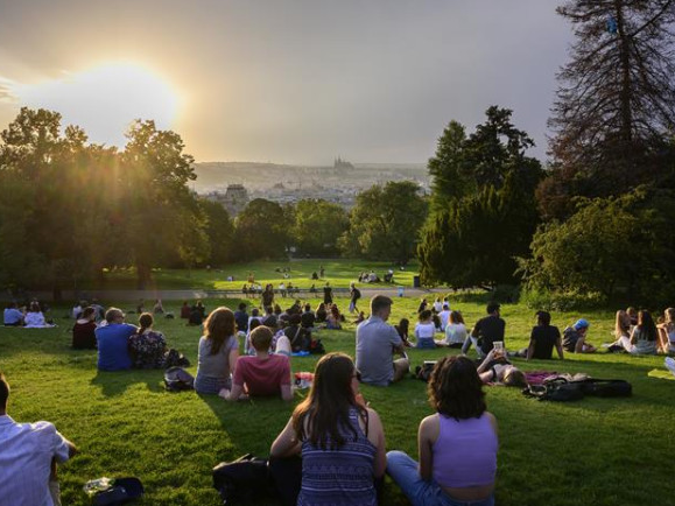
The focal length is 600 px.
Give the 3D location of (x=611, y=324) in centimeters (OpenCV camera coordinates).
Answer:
(1036, 272, 2298)

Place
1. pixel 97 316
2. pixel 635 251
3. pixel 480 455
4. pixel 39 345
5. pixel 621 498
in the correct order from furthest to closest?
pixel 635 251
pixel 97 316
pixel 39 345
pixel 621 498
pixel 480 455

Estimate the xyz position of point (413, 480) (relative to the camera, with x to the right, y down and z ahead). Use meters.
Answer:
(0.64, 1.94, 5.12)

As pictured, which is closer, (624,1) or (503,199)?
(624,1)

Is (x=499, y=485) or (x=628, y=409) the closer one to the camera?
(x=499, y=485)

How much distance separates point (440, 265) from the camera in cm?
4079

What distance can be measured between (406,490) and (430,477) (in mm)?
359

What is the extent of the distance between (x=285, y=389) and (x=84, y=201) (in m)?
36.8

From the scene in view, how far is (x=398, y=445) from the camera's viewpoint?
6801mm

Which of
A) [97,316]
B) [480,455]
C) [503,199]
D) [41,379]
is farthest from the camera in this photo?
[503,199]

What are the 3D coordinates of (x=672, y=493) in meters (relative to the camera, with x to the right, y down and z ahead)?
(3.14, 2.26, 5.72)

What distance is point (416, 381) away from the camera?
10.2 metres

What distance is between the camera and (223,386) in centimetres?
872

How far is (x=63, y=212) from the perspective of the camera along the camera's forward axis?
40015 mm

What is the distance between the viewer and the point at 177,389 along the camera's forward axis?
30.2 feet

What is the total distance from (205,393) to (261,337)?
1666 mm

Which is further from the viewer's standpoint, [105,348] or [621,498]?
[105,348]

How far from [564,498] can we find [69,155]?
43851 mm

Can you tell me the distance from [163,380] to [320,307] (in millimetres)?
15943

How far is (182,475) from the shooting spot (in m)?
5.96

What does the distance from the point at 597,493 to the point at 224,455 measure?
3.74m

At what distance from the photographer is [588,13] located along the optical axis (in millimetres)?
32392
